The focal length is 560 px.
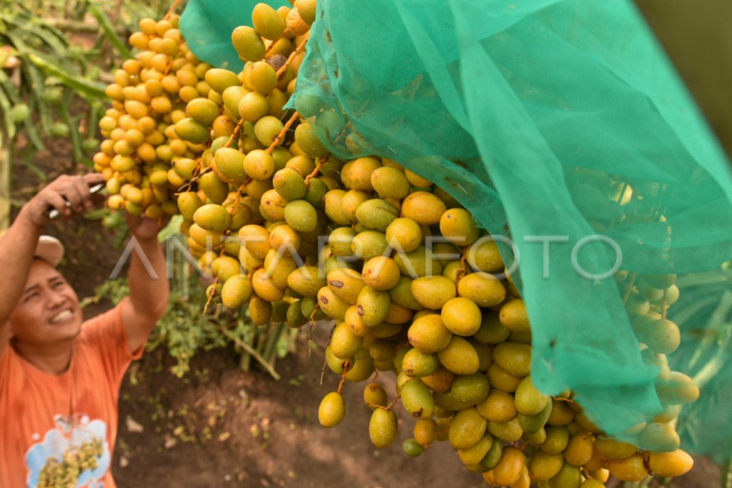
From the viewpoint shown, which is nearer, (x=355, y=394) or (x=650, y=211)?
(x=650, y=211)

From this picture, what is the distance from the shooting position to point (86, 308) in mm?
3547

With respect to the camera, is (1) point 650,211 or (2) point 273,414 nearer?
(1) point 650,211

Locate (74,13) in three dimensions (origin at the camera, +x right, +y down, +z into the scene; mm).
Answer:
(-2378, -1884, 4607)

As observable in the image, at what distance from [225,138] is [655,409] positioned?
2.31ft

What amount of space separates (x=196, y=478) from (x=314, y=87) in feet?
9.78

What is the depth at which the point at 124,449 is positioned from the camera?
10.2ft

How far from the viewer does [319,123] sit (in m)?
0.73

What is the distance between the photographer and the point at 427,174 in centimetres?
65

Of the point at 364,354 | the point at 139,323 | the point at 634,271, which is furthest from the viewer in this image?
the point at 139,323

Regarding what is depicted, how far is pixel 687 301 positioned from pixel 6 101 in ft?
9.83

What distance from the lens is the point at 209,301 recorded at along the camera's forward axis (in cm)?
84

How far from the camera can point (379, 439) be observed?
79 centimetres

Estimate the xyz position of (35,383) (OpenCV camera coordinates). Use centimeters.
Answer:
(-104, 44, 174)

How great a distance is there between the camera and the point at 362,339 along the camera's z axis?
0.73m

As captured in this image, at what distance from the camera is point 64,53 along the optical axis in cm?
306

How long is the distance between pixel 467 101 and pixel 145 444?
10.6 feet

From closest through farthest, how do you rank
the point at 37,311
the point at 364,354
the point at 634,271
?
the point at 634,271, the point at 364,354, the point at 37,311

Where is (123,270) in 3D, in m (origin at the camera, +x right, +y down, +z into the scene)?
(-1.72, 0.19, 3.95)

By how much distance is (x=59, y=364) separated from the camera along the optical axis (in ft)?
6.05

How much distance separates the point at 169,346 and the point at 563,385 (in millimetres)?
3311

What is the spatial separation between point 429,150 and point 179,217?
6.88ft

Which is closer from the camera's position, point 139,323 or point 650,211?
point 650,211
